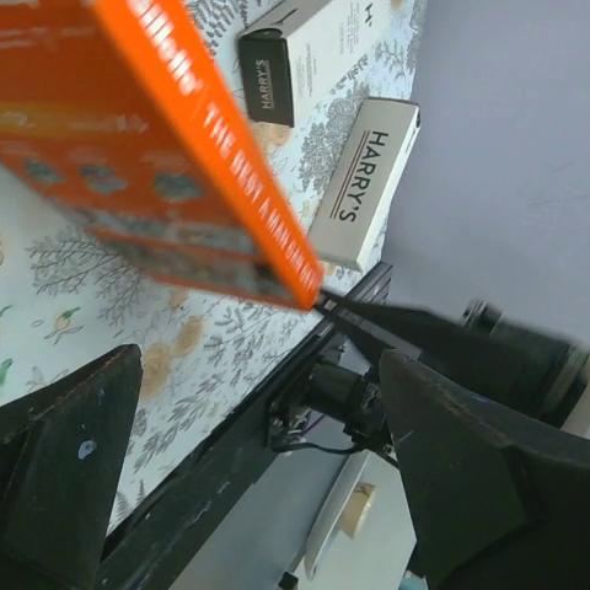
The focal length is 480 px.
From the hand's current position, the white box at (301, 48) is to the right.
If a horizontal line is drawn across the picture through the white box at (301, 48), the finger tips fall below it.
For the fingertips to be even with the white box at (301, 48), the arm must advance 0.216 m.
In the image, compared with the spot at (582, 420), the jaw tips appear higher.
